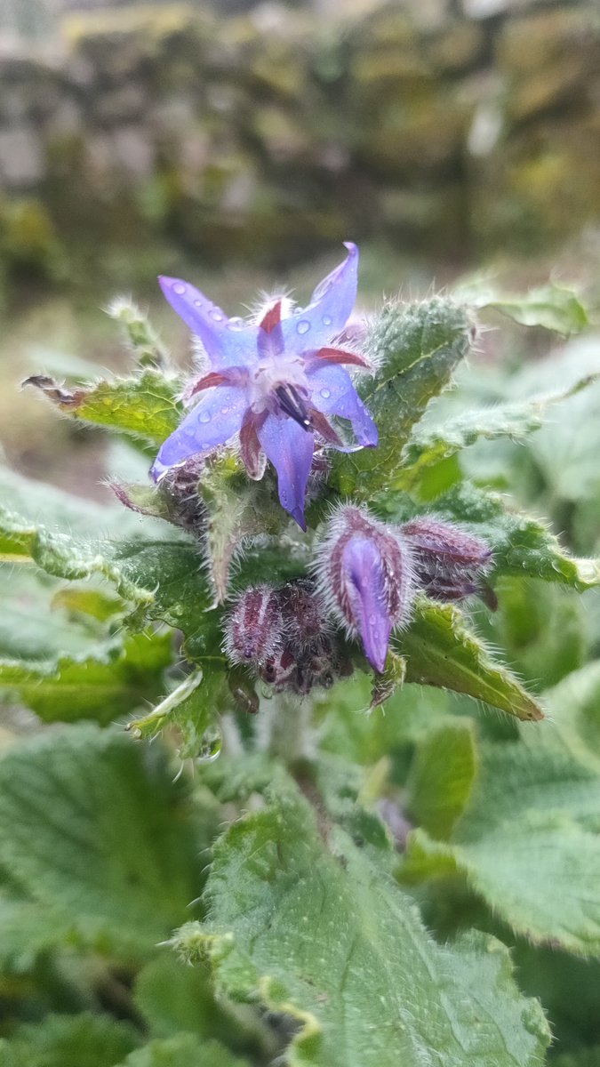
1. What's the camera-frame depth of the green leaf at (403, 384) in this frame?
11.4 cm
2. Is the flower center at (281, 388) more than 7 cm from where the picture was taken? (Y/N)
Y
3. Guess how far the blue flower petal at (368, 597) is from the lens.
10.8 cm
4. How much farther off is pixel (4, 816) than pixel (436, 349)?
3.3 cm
